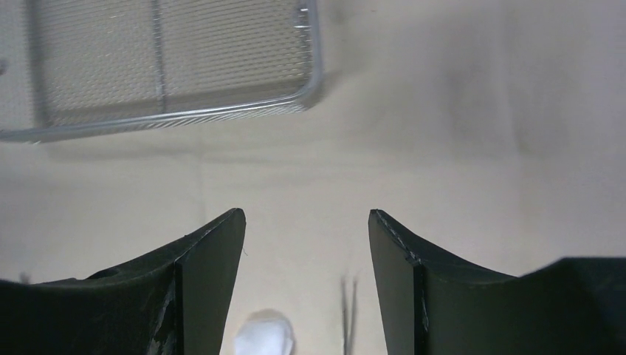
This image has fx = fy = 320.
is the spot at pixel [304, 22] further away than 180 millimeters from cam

yes

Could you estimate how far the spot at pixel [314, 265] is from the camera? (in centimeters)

about 30.6 centimeters

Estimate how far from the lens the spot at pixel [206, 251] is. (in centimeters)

about 9.9 centimeters

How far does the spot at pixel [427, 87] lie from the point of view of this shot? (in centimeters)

about 28.8 centimeters

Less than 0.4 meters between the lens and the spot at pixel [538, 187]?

yes

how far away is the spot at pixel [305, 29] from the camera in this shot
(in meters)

about 0.307 meters

